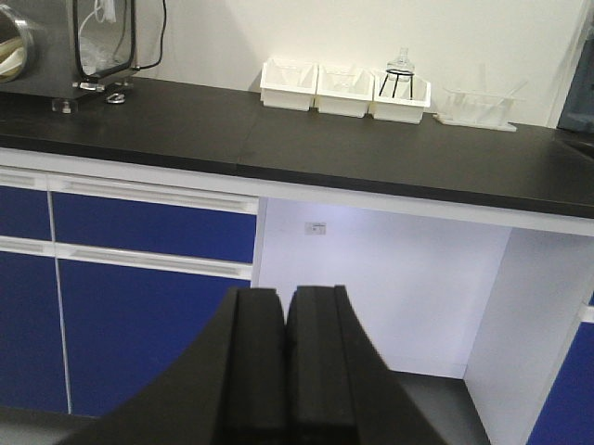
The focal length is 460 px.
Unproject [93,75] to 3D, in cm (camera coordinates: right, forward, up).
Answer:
(-43.2, 104.5, 29.0)

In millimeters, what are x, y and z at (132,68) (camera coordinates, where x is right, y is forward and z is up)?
(-431, 1304, 384)

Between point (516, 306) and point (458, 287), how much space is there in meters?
0.178

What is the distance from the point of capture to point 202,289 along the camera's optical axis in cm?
94.3

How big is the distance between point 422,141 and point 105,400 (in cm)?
95.8

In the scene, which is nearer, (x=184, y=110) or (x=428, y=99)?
(x=184, y=110)

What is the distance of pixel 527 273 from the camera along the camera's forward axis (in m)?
1.135

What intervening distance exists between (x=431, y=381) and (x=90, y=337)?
102.8 centimetres

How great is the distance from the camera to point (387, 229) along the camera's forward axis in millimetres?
1269

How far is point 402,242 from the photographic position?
4.203 ft

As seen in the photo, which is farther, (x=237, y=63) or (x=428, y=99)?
(x=237, y=63)

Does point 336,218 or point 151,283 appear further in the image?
point 336,218

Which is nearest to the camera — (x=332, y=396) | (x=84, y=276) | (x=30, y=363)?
(x=332, y=396)

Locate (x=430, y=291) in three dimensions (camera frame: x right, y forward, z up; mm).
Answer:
(418, 1339, -253)

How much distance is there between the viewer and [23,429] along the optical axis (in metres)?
1.149

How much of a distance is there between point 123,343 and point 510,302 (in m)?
0.954

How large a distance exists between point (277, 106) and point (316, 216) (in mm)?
328

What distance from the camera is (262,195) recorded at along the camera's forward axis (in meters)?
0.846

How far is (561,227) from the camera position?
0.836 m

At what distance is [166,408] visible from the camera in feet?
0.225

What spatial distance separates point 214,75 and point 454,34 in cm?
74.1

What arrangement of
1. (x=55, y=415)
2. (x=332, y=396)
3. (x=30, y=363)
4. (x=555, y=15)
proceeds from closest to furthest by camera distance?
(x=332, y=396), (x=30, y=363), (x=55, y=415), (x=555, y=15)

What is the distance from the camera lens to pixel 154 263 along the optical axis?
3.028ft
